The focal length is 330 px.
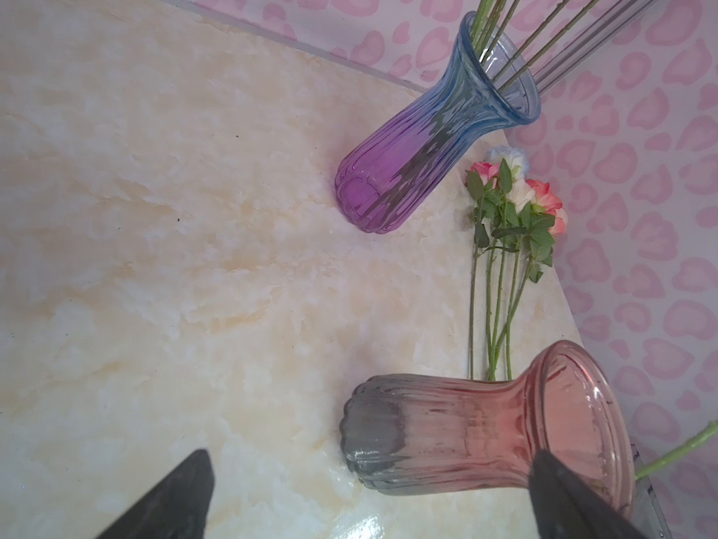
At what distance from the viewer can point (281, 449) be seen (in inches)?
11.74

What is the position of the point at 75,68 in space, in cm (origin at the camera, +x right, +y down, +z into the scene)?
(-25.6, -17.0, 31.4)

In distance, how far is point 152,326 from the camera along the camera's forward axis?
278mm

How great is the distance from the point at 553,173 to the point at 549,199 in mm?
135

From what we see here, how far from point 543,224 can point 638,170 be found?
0.195 metres

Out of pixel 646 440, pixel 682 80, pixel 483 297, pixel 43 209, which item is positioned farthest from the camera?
pixel 646 440

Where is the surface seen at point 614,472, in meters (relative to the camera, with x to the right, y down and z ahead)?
(0.159, 0.118, 0.200)

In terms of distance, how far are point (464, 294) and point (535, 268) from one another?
21.6 cm

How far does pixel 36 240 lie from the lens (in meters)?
0.257

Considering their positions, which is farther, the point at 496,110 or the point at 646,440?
the point at 646,440

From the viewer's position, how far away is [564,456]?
202 mm

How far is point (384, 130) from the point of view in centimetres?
37.3

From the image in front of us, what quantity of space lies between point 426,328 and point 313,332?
0.534ft

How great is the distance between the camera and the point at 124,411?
250 mm

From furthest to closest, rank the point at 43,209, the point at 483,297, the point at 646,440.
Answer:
the point at 646,440 → the point at 483,297 → the point at 43,209

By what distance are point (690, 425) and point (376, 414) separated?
0.672 metres

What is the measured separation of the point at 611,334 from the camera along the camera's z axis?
0.674m

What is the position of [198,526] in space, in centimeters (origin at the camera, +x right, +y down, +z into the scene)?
(-4.1, 6.2, 8.6)

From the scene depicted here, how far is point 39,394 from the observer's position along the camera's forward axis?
23.0 centimetres

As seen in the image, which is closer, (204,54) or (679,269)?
(204,54)

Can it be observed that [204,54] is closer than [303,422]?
No

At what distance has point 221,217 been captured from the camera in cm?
34.1

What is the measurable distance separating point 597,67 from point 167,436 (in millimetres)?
898
